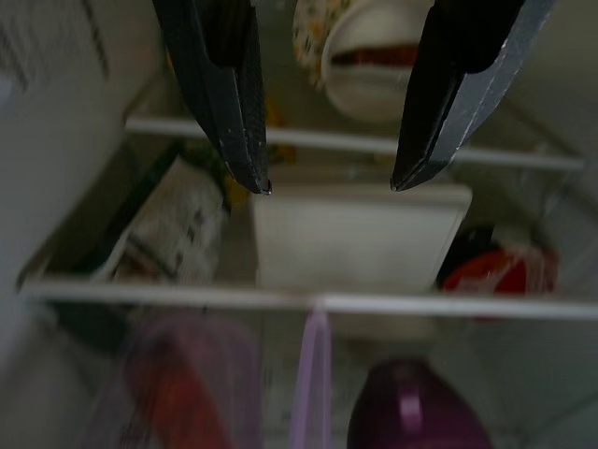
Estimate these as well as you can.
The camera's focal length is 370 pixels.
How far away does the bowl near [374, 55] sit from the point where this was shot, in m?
~0.336 m

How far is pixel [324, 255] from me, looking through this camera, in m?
~0.263 m

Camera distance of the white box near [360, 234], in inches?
~9.8 in

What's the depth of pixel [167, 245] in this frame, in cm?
~21.0 cm

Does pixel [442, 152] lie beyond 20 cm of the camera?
no

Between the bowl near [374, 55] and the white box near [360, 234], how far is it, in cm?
~18.6 cm

